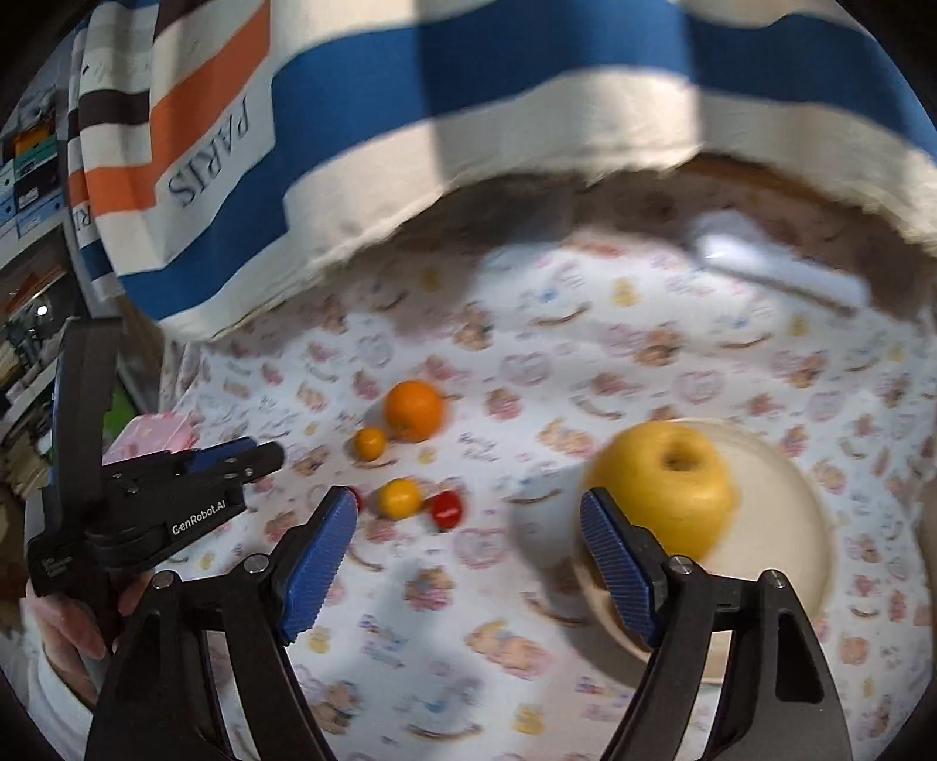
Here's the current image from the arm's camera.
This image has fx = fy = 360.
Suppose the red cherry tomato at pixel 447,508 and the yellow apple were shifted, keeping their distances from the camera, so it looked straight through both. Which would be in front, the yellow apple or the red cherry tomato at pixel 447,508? the yellow apple
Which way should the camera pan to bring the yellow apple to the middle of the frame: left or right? right
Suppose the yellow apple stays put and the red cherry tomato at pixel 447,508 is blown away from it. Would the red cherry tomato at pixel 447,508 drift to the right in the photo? no
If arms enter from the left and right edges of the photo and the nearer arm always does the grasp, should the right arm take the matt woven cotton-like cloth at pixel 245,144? no
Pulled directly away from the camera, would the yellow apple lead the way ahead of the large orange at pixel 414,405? no
